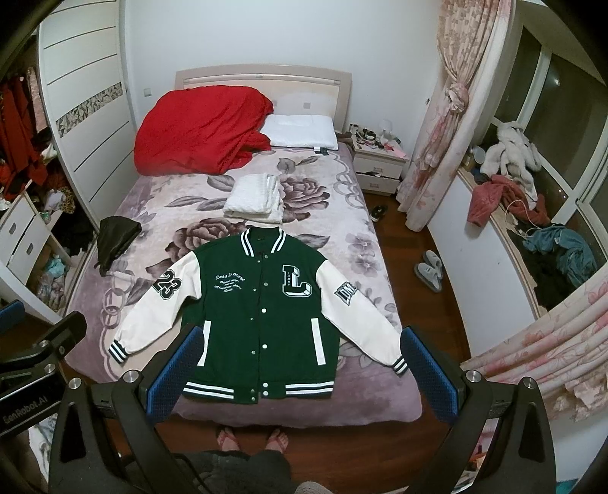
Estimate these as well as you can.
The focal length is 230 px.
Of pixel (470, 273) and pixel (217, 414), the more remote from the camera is pixel (470, 273).
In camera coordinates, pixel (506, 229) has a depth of 0.940 metres.
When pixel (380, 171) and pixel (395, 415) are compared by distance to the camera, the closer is pixel (395, 415).
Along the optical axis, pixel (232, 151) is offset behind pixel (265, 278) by 0.378 metres.
